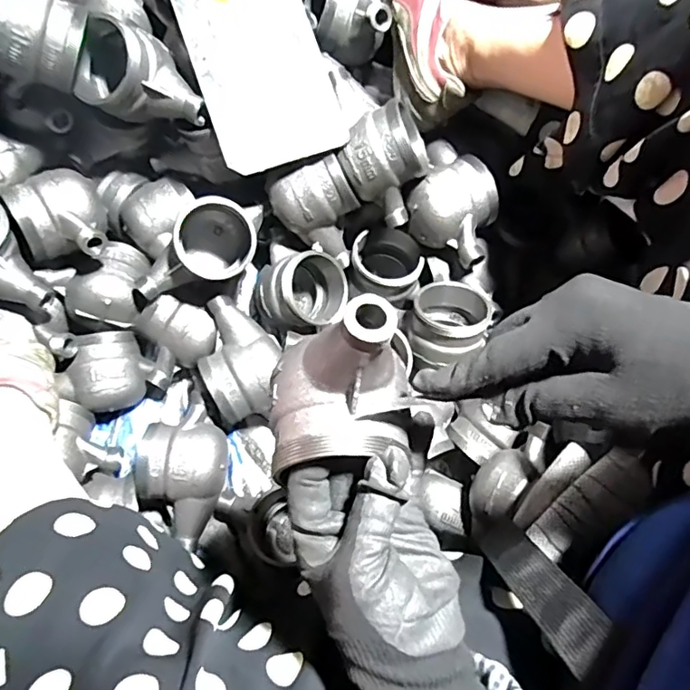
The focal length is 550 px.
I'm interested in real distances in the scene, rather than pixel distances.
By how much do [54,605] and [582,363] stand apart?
32.4cm

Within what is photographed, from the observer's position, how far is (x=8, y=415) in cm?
47.9

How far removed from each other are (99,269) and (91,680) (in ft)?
1.329

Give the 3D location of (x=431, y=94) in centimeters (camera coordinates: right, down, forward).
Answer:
(9.3, -26.8, 58.4)

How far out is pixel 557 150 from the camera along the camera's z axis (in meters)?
0.486

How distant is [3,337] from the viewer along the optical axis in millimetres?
534

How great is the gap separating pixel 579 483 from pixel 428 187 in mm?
317

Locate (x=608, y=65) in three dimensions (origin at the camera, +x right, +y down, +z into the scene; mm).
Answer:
(202, -213, 417)

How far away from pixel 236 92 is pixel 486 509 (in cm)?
45.4

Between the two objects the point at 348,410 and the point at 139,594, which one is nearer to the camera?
the point at 348,410

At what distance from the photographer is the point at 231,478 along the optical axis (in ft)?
1.962

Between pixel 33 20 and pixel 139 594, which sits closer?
pixel 139 594

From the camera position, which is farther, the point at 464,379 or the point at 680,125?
the point at 680,125

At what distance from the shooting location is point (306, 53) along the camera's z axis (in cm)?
53.6

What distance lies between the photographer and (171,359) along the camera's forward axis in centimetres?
59.4

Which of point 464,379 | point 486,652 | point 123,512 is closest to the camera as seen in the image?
point 464,379

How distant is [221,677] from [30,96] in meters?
0.534

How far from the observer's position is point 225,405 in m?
0.550

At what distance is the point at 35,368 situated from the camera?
1.693 feet

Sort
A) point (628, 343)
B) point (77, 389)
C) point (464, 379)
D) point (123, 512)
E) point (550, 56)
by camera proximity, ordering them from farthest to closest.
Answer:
point (77, 389) > point (550, 56) > point (123, 512) > point (464, 379) > point (628, 343)

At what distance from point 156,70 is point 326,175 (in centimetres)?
18.7

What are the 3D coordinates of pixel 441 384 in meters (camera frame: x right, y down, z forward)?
(0.048, 0.020, 0.272)

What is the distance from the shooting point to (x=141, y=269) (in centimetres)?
59.4
